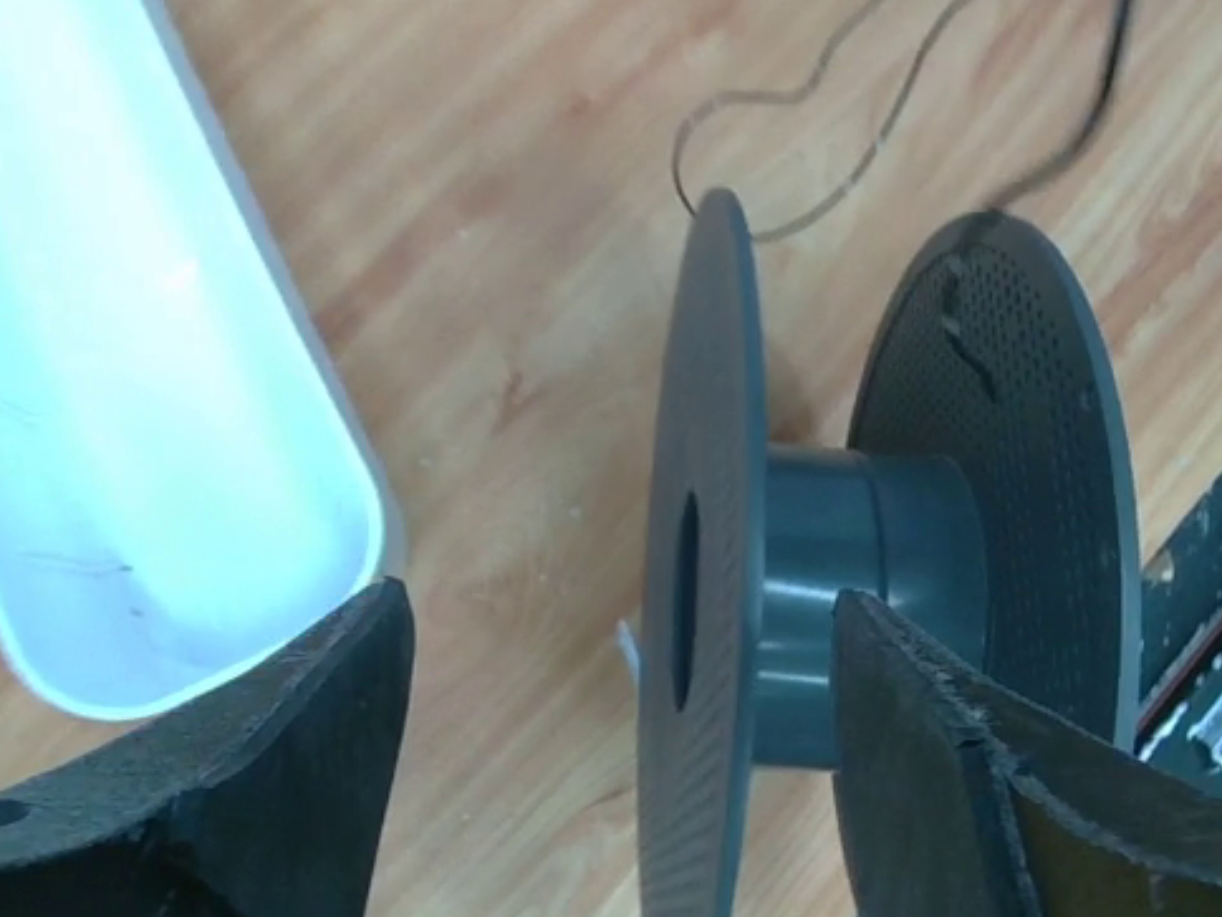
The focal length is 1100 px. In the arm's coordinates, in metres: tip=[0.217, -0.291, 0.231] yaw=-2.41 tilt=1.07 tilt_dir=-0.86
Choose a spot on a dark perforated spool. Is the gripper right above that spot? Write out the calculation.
Dark perforated spool: pixel (761, 519)
Where the gripper would land: (591, 657)
Offset right in the image ~ 0.024 m
Offset up in the image ~ 0.018 m
Image right, in the arm's axes = (cos(yaw), sin(yaw)) = (cos(-2.41), sin(-2.41)) = (-0.744, -0.668)
Image up, in the arm's axes = (-sin(yaw), cos(yaw)) = (0.668, -0.744)
Move = offset right * image right + offset up * image up = 0.024 * (-0.744, -0.668) + 0.018 * (0.668, -0.744) = (-0.006, -0.029) m
Target = tip + move = (0.217, -0.291) + (-0.006, -0.029) = (0.211, -0.320) m
Length of the move = sqrt((-0.006)**2 + (-0.029)**2) = 0.030 m
Lined up (within 0.02 m)? 0.030 >= 0.02, so no
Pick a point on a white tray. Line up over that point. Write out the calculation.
White tray: pixel (150, 463)
Where the gripper would land: (591, 657)
Offset right in the image ~ -0.149 m
Offset up in the image ~ 0.062 m
Image right, in the arm's axes = (cos(yaw), sin(yaw)) = (cos(-2.41), sin(-2.41)) = (-0.744, -0.668)
Image up, in the arm's axes = (-sin(yaw), cos(yaw)) = (0.668, -0.744)
Move = offset right * image right + offset up * image up = -0.149 * (-0.744, -0.668) + 0.062 * (0.668, -0.744) = (0.152, 0.053) m
Target = tip + move = (0.217, -0.291) + (0.152, 0.053) = (0.369, -0.238) m
Length of the move = sqrt(0.152**2 + 0.053**2) = 0.161 m
Lined up before moving (within 0.02 m)? 0.161 >= 0.02, so no
